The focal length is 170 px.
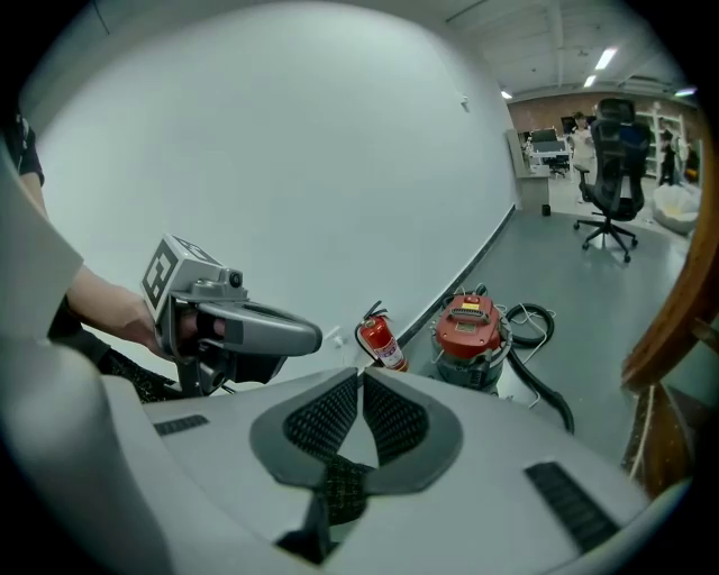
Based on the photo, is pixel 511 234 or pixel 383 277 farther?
pixel 511 234

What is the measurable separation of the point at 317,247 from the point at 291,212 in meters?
0.160

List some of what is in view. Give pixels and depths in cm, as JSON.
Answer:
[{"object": "vacuum", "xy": [471, 337], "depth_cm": 45.7}]

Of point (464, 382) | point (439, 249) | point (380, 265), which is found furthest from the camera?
point (439, 249)

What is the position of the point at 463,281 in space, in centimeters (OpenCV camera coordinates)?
(82.8, -3.3, 122.5)

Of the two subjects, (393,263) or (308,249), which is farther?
(393,263)

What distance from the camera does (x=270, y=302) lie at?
59.1cm

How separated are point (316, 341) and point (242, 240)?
1.804 ft

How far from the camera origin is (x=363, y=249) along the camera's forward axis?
72.8cm

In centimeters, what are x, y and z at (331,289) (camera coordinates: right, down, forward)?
(-11.6, 1.6, 70.2)

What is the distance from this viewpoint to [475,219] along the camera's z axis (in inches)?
45.50

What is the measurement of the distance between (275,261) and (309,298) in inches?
7.70

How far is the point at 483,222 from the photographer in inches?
48.90

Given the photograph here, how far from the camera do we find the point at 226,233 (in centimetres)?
46.4

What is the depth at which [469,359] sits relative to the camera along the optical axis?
1.516 ft

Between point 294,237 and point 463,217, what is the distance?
1.136 meters

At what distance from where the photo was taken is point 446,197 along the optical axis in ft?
3.017

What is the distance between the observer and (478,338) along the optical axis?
0.443 metres
